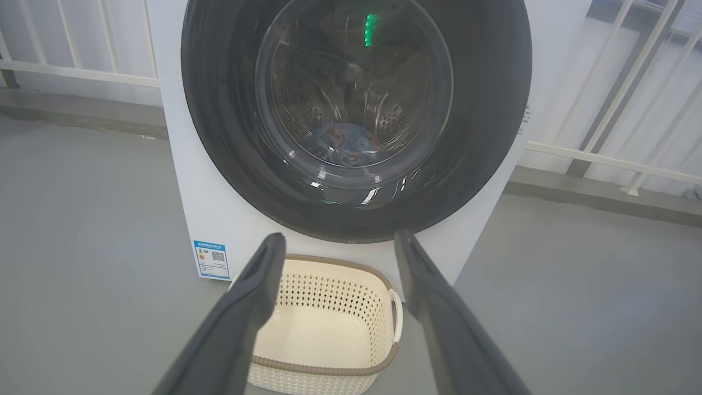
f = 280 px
Along the viewing axis, the spot at x=533, y=192 lies beyond the spot at x=365, y=208 by 839mm.
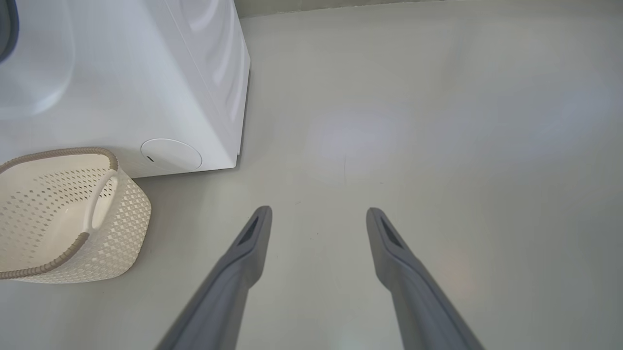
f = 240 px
Along the viewing axis, the spot at x=448, y=163 lies beyond the spot at x=116, y=64 by 189mm.
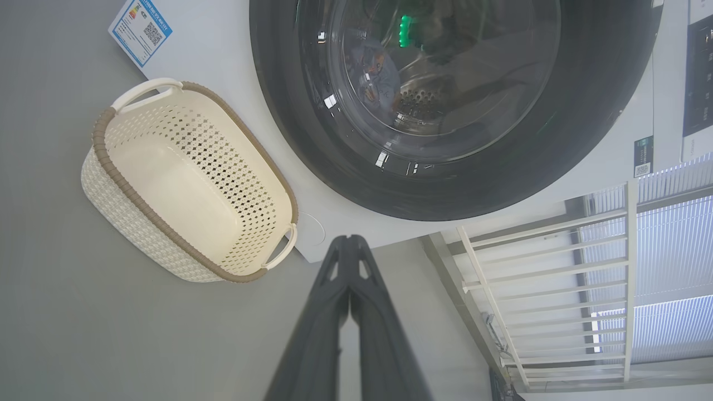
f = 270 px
Along the viewing axis, the spot at x=320, y=232 lies beyond the spot at x=513, y=48 by 252mm.
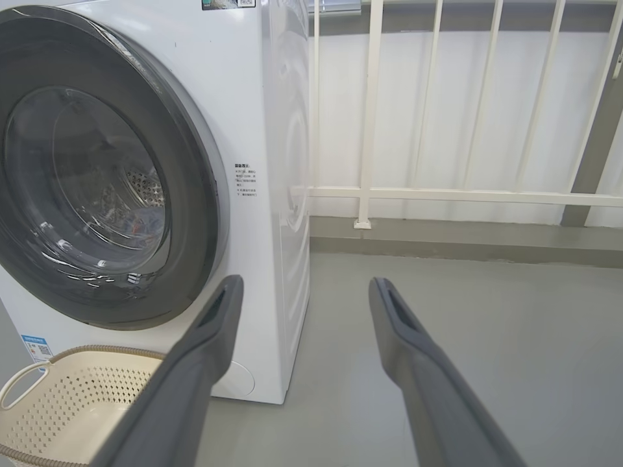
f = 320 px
Along the viewing axis, the spot at x=354, y=205 lies beyond the spot at x=220, y=146 by 891mm.
